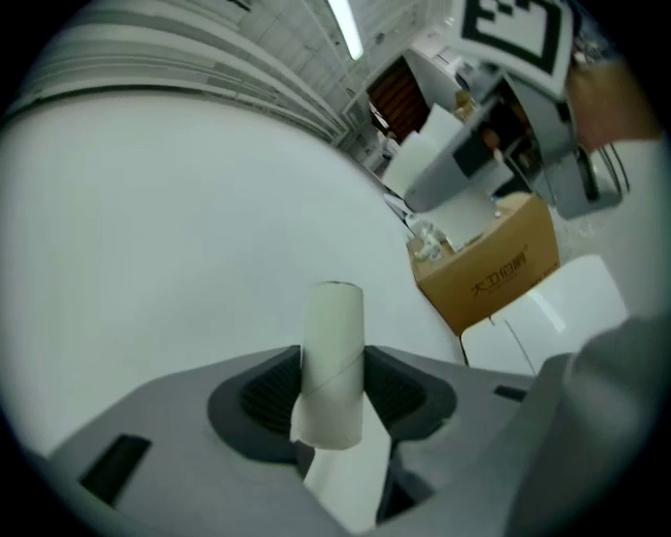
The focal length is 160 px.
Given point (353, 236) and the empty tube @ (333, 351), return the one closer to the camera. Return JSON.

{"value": "empty tube @ (333, 351)"}

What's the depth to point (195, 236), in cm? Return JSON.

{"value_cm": 21}

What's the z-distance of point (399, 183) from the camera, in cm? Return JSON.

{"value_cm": 13}

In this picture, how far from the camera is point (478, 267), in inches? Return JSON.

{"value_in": 22}

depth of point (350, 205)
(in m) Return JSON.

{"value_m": 0.82}

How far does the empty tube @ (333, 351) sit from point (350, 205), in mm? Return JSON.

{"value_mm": 833}

